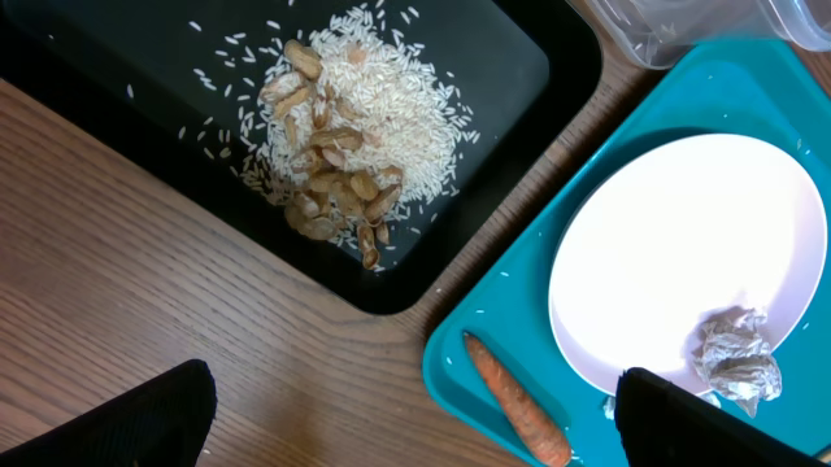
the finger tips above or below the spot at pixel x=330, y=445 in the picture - Above
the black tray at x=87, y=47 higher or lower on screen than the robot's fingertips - Higher
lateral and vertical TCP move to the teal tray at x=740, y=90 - Right by 0.198 metres, up by 0.039 metres
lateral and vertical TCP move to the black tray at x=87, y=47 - Left by 0.170 metres, up by 0.064 metres
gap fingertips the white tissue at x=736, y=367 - 0.278 metres
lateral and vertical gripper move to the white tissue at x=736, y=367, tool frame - Right by 0.208 metres, down by 0.125 metres
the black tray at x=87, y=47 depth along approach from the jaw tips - 0.165 metres
